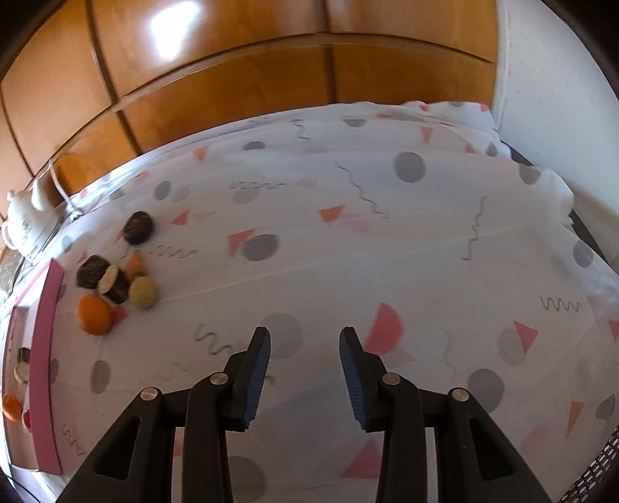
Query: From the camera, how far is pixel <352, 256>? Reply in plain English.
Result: Looks like 17.7 cm.
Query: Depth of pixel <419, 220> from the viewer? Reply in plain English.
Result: The camera is 19.0 cm from pixel <419, 220>.
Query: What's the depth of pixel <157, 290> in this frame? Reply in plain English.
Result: Roughly 17.7 cm.
